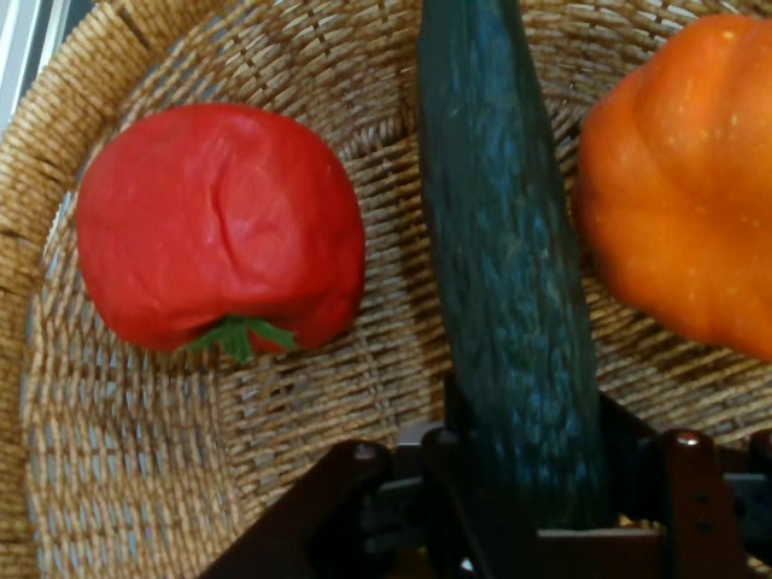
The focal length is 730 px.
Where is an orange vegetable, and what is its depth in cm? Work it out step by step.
Position in the image: (673, 192)
Edge pixels: (672, 37), (672, 329)
Span in the image = 329 - 37 = 292 px
Physical span ≈ 7.0 cm
Distance from the camera = focal length * physical span / span in the image = 730 * 7.0 / 292 = 17.5 cm
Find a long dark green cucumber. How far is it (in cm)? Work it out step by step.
Position in the image: (504, 253)
Edge pixels: (438, 276), (577, 251)
Span in the image = sqrt((577 - 438)^2 + (276 - 251)^2) = 141 px
Physical span ≈ 2.9 cm
Distance from the camera = focal length * physical span / span in the image = 730 * 2.9 / 141 = 15.0 cm
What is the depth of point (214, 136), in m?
0.187
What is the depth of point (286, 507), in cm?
11.7
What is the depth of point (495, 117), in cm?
14.9
